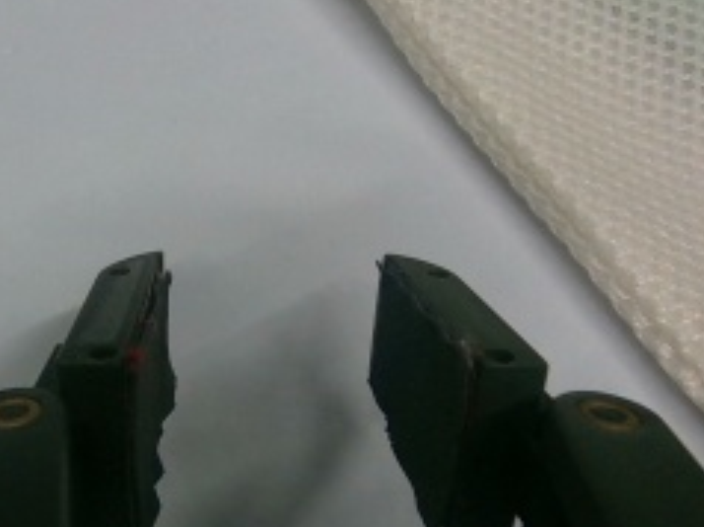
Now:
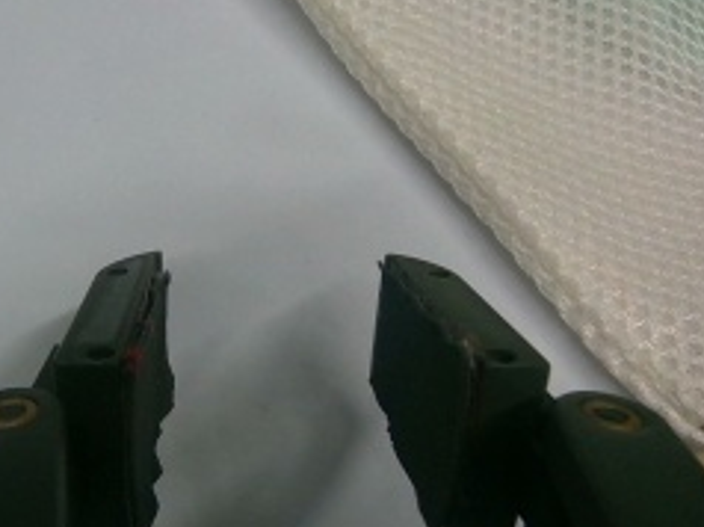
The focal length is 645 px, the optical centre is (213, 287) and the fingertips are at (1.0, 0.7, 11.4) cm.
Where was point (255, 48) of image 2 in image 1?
[331, 57]
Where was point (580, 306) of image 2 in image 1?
[658, 326]
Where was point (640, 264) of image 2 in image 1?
out of view
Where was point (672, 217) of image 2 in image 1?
out of view
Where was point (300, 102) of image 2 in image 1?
[374, 111]
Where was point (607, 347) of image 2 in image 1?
[685, 369]
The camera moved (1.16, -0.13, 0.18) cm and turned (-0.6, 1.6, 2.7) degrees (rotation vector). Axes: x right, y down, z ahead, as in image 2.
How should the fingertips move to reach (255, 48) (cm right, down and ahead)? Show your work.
Same point in image 1: (331, 57)
Lens distortion: small
With the camera's turn undone = (331, 57) rotated by (0.6, -1.6, -2.7) degrees = (302, 46)
Disparity in x = 302 - 255 = 47 px
Pixels from centre = 302 - 213 = 89 px
Depth = (focal length × move right - pixels from centre × move ahead) / disparity = (645 × 1.16 - 89 × 0.18) / 47 = (748.2 - 16.02) / 47 = 732.18 / 47 = 15.6 cm
Right of the camera = (x - centre x) × depth / focal length = (255 - 213) × 15.6 / 645 = 1.0 cm
Down from the camera = (y - centre y) × depth / focal length = (48 - 287) × 15.6 / 645 = -5.8 cm
From the fingertips = (right, down, depth) - fingertips = (1.0, -5.8, 15.6) - (1.0, 0.7, 11.4) = (0.0, -6.5, 4.2) cm
Between the fingers? no
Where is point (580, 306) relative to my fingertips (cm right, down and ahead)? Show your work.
Same point in image 1: (658, 326)
Lens distortion: small
With the camera's turn undone = (658, 326) rotated by (0.6, -1.6, -2.7) degrees = (633, 298)
Disparity in x = 633 - 580 = 53 px
Pixels from centre = 633 - 213 = 420 px
Depth = (focal length × move right - pixels from centre × move ahead) / disparity = (645 × 1.16 - 420 × 0.18) / 53 = (748.2 - 75.6) / 53 = 672.6 / 53 = 12.7 cm
Right of the camera = (x - centre x) × depth / focal length = (580 - 213) × 12.7 / 645 = 7.2 cm
Down from the camera = (y - centre y) × depth / focal length = (306 - 287) × 12.7 / 645 = 0.4 cm
From the fingertips = (right, down, depth) - fingertips = (7.2, 0.4, 12.7) - (1.0, 0.7, 11.4) = (6.2, -0.3, 1.3) cm
Between the fingers? no
